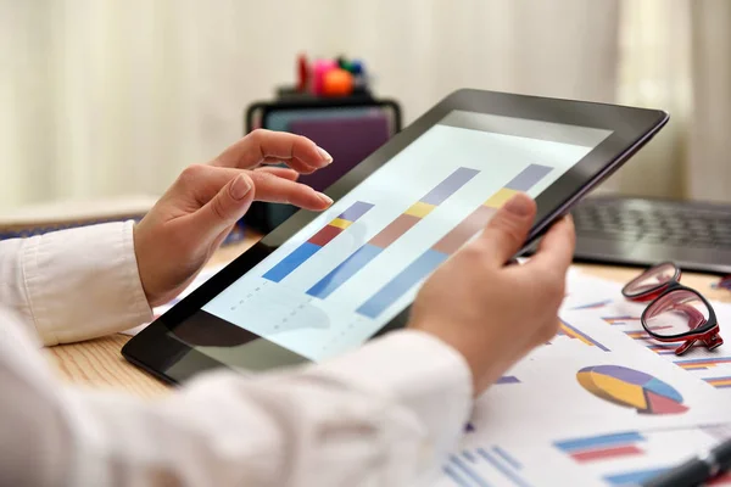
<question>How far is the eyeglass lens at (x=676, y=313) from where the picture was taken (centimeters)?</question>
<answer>87.3 centimeters</answer>
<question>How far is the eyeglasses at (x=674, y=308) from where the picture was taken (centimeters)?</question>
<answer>87.0 centimeters</answer>
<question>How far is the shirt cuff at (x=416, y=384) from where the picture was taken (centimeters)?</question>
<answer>61.7 centimeters</answer>
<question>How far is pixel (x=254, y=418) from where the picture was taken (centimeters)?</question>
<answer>58.4 centimeters</answer>
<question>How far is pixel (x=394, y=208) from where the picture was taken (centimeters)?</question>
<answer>81.4 centimeters</answer>
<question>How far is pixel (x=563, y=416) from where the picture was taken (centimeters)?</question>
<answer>69.9 centimeters</answer>
